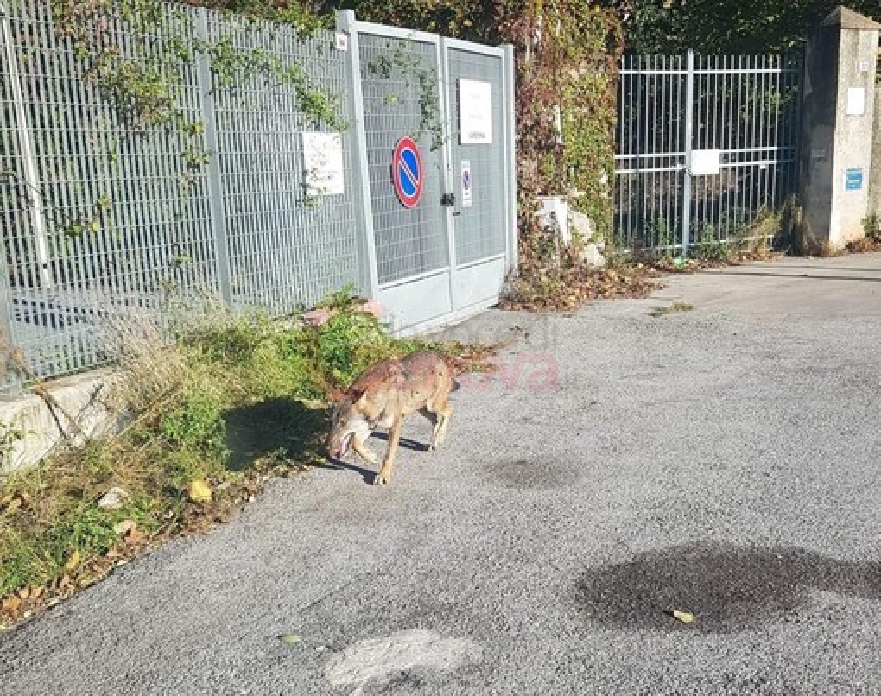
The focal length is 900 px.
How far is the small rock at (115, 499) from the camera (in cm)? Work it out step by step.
Edges: (98, 499), (128, 499)
Actual size ≈ 15.6 cm
Size in the image = 128 - 98 = 30 px
Distance from the camera = focal length · actual size / size in the image = 900 · 15.6 / 30 = 468.0 cm
